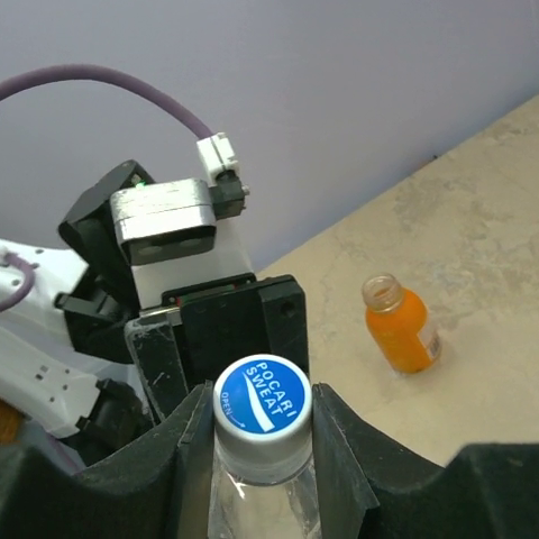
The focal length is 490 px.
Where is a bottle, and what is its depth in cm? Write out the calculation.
Position in the image: (400, 322)
Edges: (373, 335), (426, 308)
Apparent size = √((426 - 373)² + (335 - 308)²) = 59 px
Physical size ≈ 6.0 cm
Depth = focal length · physical size / apparent size = 490 · 6.0 / 59 = 49.8 cm
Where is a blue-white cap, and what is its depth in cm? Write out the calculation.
Position in the image: (261, 390)
Edges: (262, 354), (262, 483)
Apparent size = 483 - 354 = 129 px
Physical size ≈ 3.5 cm
Depth = focal length · physical size / apparent size = 490 · 3.5 / 129 = 13.3 cm
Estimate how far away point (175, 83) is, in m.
0.669
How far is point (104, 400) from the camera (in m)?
0.546
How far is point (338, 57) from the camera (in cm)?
69.7
